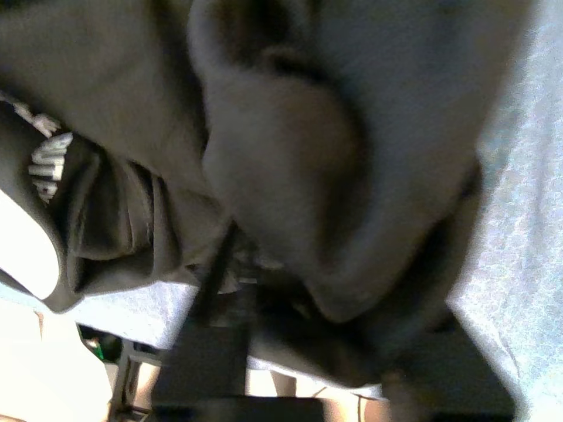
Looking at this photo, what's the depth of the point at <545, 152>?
~0.150 m
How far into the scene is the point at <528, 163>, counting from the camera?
~0.153 m
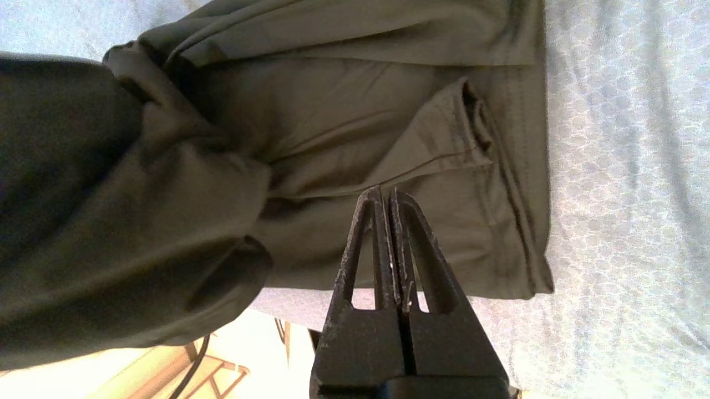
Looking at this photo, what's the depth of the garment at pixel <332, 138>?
~0.245 m
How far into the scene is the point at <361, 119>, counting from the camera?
~0.233 m
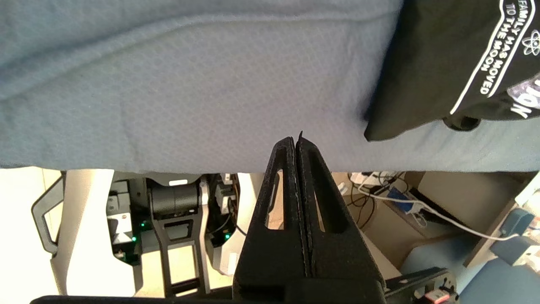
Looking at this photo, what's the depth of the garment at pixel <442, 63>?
~0.267 m
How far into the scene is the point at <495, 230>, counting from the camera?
~0.984 m
